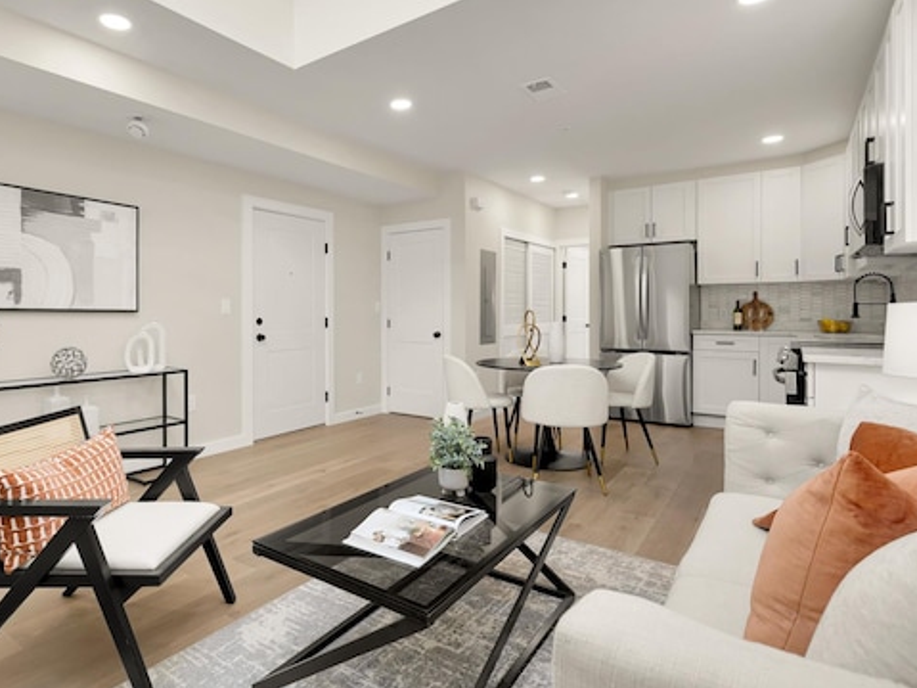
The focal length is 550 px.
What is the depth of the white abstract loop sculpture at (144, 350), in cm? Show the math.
Opposite edges: (147, 323), (147, 372)
Physical size ≈ 34.2 cm
Size in the image = 372 - 323 = 49 px
Depth = focal length × physical size / size in the image = 550 × 34.2 / 49 = 383.9 cm
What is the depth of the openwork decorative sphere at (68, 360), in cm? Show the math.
Opposite edges: (49, 362), (88, 362)
Physical size ≈ 23.7 cm
Size in the image = 88 - 49 = 39 px
Depth = focal length × physical size / size in the image = 550 × 23.7 / 39 = 334.2 cm
